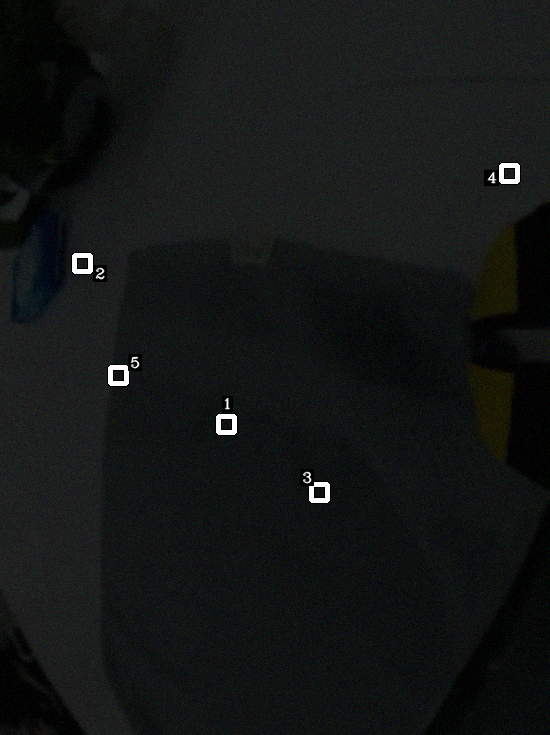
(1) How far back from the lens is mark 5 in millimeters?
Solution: 339
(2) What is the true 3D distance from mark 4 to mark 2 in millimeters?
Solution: 424
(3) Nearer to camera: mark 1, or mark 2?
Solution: mark 1
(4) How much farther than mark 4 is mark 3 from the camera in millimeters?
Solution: 61
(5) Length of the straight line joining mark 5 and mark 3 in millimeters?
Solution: 221
